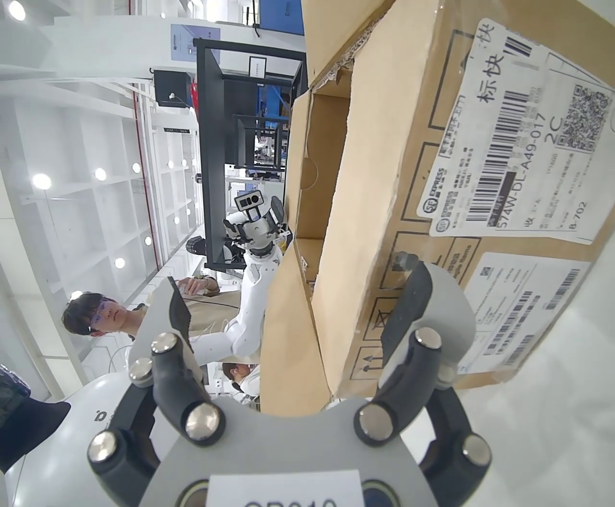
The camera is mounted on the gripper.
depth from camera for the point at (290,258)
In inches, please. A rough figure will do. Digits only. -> 15
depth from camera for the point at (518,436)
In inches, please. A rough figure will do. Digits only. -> 7
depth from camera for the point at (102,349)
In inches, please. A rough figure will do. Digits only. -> 144
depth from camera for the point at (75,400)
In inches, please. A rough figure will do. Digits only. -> 16
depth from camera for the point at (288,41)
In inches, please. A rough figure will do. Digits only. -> 119
